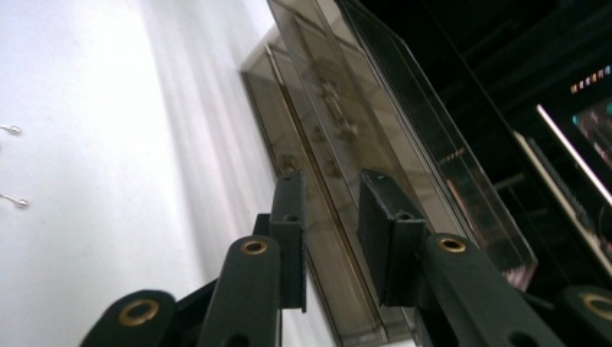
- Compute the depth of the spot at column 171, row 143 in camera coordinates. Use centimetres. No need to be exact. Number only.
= 19
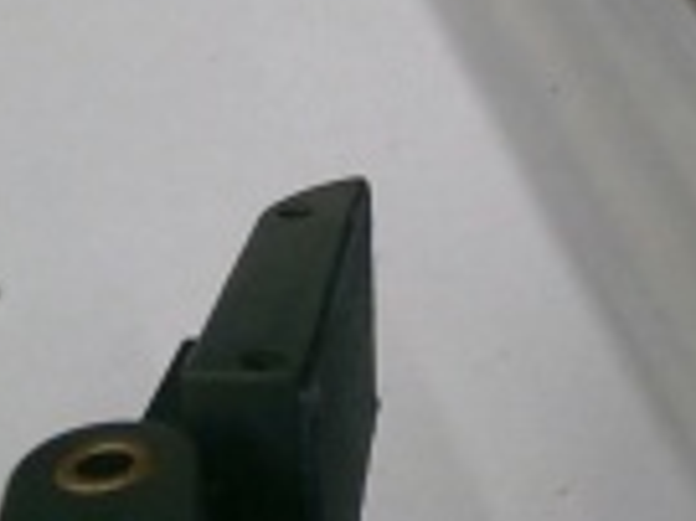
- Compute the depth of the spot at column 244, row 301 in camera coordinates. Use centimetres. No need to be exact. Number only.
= 8
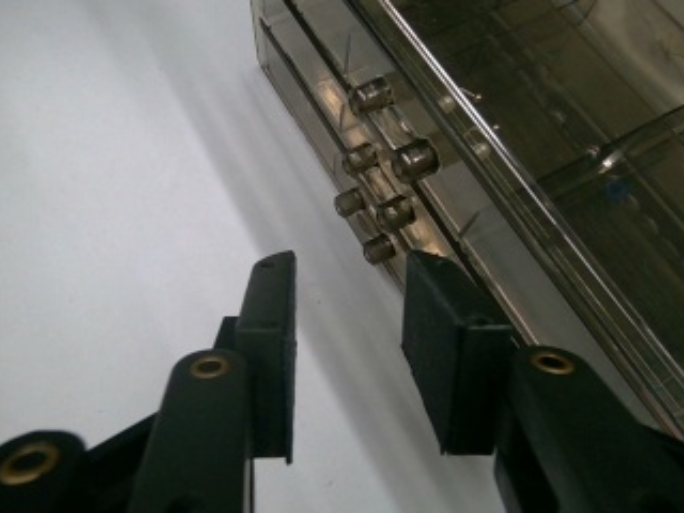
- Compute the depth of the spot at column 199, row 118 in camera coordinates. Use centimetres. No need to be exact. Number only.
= 24
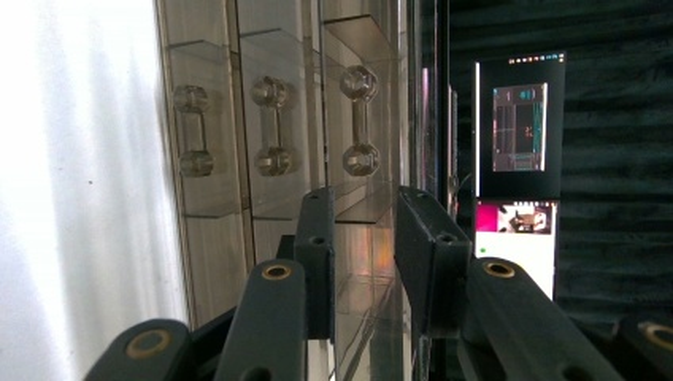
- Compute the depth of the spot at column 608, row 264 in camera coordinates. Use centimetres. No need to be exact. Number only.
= 167
